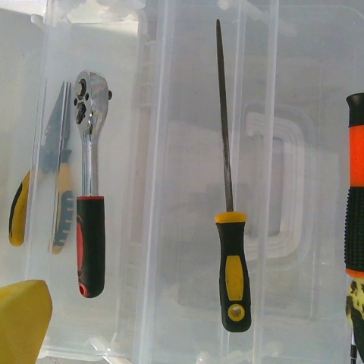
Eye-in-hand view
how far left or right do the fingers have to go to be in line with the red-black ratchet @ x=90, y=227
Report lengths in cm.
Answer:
About 7 cm to the left.
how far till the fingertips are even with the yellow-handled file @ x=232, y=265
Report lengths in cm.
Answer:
I'd say 5 cm.
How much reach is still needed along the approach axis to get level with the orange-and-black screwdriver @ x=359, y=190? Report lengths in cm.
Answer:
Still 7 cm.
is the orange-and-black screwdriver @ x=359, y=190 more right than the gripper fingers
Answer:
Yes.
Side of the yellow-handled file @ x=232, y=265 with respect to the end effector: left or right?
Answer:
I'd say right.
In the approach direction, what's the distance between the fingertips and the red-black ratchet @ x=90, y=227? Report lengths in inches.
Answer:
Estimated 4 in.
